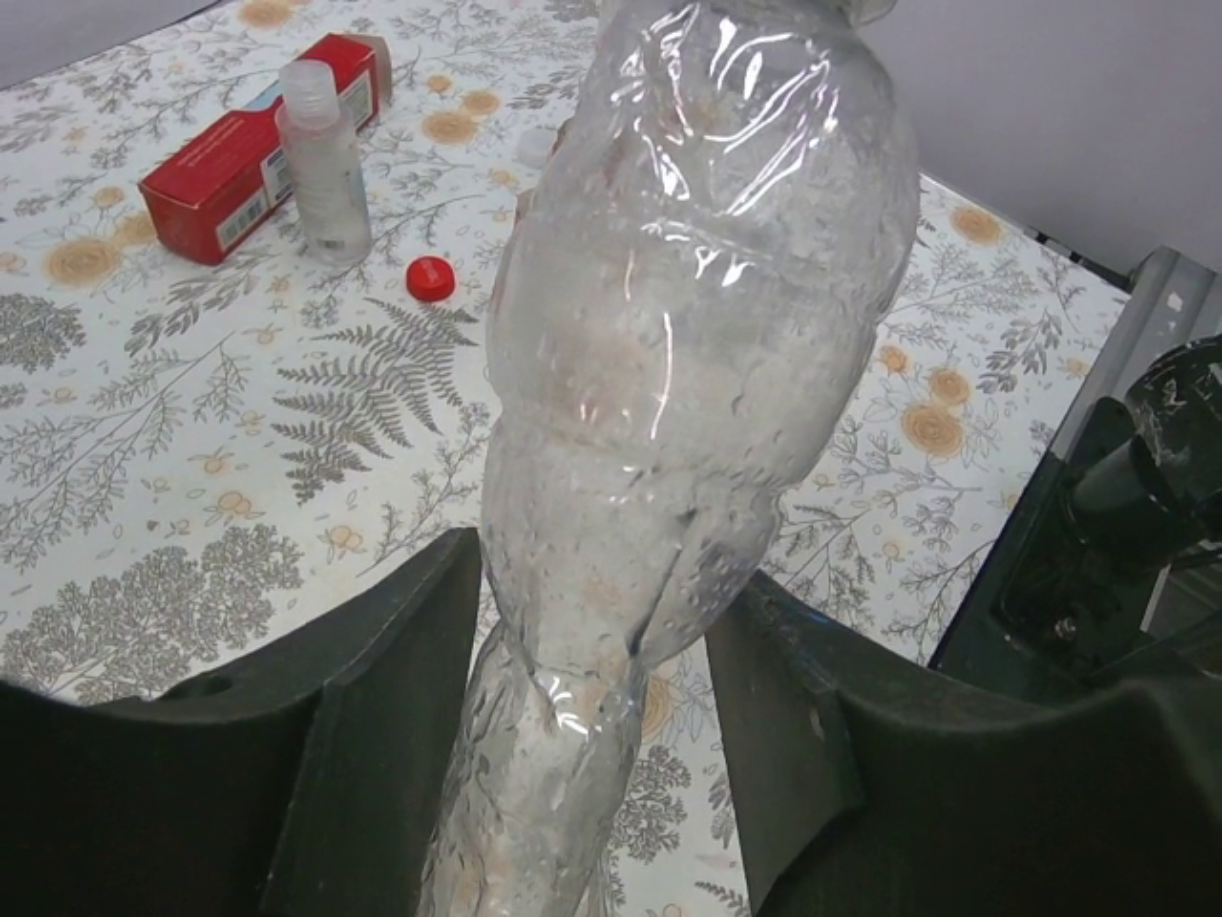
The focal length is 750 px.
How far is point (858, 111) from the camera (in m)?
0.091
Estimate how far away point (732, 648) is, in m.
0.124
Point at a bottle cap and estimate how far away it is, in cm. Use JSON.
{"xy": [308, 81], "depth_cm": 38.4}
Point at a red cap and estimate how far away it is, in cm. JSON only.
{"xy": [430, 276], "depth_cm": 46.1}
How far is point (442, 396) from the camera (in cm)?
43.0
